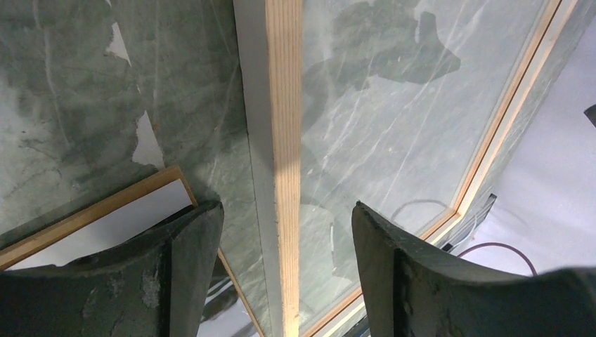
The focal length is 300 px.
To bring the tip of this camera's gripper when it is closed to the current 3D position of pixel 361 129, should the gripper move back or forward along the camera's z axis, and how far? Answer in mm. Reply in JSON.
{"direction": "forward", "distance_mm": 48}

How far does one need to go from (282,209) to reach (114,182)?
76 mm

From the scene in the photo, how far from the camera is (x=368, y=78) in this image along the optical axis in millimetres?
175

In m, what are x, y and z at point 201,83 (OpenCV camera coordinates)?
(-0.036, -0.033, 0.113)

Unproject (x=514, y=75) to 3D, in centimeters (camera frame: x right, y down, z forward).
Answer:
(24.3, -10.6, 33.5)

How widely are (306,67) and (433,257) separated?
9.9 centimetres

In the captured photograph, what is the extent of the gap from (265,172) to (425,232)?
1.154ft

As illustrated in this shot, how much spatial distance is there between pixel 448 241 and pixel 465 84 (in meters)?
0.430

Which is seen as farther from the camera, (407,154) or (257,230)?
(407,154)

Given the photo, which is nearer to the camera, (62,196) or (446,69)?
(62,196)

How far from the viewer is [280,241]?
0.170 m

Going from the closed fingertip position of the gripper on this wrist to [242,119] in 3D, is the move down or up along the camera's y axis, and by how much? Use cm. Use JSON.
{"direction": "up", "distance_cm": 4.0}

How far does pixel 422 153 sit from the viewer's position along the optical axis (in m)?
0.283

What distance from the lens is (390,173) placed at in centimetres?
26.2

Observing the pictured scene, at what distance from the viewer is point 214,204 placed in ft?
0.452

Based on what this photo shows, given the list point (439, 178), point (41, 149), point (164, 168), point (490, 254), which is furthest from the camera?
point (490, 254)

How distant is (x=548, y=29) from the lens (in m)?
0.314

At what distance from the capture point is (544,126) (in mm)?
563

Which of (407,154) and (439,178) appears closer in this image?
(407,154)

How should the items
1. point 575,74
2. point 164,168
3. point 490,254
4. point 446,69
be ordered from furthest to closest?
point 490,254 → point 575,74 → point 446,69 → point 164,168

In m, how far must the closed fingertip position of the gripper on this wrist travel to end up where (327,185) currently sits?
0.065

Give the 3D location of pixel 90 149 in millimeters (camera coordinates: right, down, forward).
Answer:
(-69, -7, 101)

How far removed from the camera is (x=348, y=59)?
156mm

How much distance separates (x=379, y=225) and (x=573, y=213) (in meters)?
0.698

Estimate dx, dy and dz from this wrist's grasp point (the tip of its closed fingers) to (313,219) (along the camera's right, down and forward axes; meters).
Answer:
(0.018, 0.018, 0.070)

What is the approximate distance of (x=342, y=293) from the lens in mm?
349

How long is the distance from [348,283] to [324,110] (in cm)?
24.7
